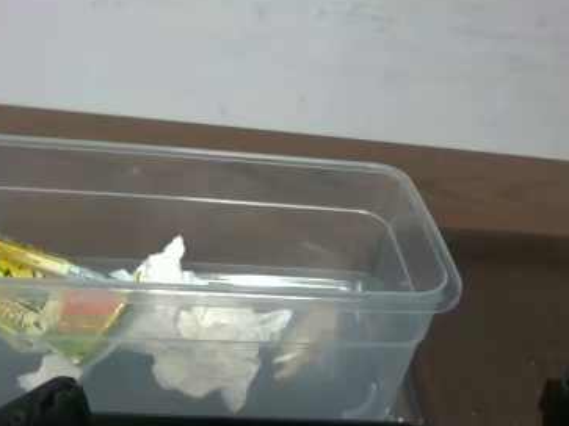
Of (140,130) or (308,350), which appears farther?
(140,130)

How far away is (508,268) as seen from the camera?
409 millimetres

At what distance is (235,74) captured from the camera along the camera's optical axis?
589mm

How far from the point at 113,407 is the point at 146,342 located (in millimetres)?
53

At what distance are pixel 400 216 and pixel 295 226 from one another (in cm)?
7.6

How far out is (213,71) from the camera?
0.59 metres

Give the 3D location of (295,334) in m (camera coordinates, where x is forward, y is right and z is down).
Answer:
(0.229, 0.005, 0.055)

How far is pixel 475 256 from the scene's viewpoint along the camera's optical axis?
418 millimetres

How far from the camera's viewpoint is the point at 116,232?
1.132 feet

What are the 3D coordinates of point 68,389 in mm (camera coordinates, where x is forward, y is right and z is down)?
(92, -38, 31)

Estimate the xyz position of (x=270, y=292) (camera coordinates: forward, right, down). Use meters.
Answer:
(0.214, -0.006, 0.033)

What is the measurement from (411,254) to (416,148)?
34.8cm

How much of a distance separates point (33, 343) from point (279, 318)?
0.11 m

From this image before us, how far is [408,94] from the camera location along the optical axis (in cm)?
59.7

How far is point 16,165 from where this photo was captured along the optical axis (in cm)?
31.9

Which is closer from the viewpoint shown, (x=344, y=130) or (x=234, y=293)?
(x=234, y=293)

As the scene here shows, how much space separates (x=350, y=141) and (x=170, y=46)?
0.751 ft

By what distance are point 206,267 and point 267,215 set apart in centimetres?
6.2

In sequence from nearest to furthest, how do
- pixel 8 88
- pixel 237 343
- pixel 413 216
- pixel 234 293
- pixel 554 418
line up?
pixel 554 418
pixel 234 293
pixel 237 343
pixel 413 216
pixel 8 88

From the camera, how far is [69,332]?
0.22m

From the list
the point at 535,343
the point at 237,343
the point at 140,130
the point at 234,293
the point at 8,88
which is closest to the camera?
the point at 234,293

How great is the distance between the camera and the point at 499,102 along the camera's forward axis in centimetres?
60.1

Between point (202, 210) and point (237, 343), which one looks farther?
point (202, 210)
